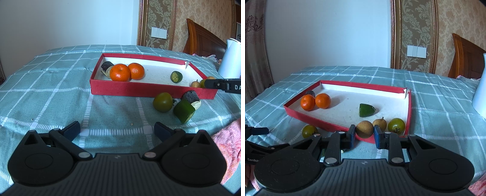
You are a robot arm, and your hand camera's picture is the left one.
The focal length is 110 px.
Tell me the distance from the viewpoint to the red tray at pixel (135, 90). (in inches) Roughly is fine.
8 in.
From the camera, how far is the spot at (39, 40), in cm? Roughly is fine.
63 cm.
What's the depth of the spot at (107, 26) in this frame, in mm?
749 mm.
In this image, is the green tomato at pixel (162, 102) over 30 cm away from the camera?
Nope.
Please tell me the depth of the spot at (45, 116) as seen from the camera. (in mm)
158 mm.
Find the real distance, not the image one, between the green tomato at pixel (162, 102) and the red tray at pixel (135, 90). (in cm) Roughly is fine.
5 cm.
